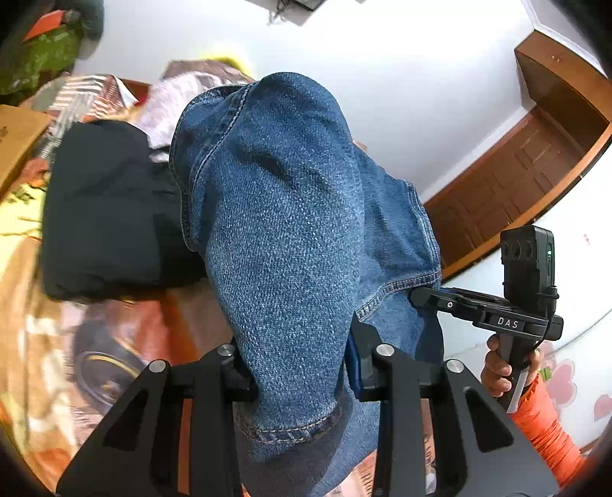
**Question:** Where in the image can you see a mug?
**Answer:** not in view

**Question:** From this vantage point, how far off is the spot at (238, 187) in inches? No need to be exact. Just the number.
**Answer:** 3

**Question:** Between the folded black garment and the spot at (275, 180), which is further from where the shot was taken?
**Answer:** folded black garment

